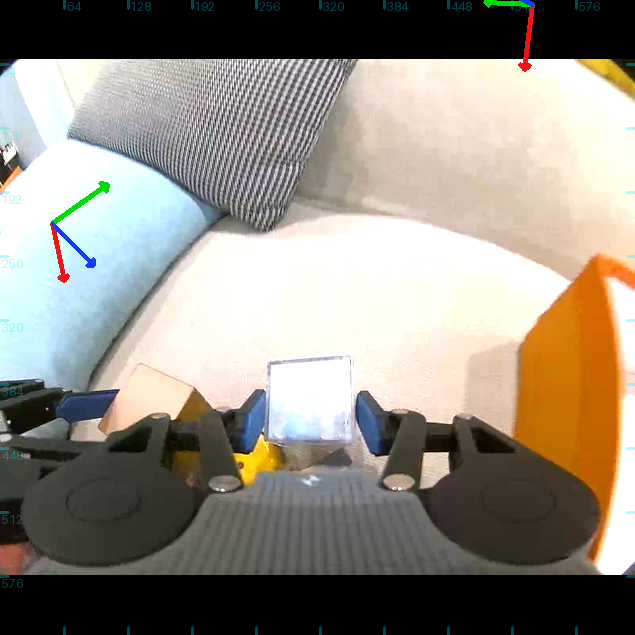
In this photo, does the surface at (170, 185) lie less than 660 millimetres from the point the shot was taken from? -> Yes
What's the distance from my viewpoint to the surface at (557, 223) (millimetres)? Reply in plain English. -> Somewhere near 244 millimetres.
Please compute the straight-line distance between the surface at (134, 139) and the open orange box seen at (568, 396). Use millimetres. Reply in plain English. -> Roughly 512 millimetres in a straight line.
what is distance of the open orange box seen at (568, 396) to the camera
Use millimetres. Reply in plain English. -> It's roughly 125 millimetres from the lens.
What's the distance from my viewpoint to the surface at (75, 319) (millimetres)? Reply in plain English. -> I'd estimate 221 millimetres.
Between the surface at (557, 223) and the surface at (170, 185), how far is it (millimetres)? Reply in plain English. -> roughly 465 millimetres
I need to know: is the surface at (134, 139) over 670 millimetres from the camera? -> No
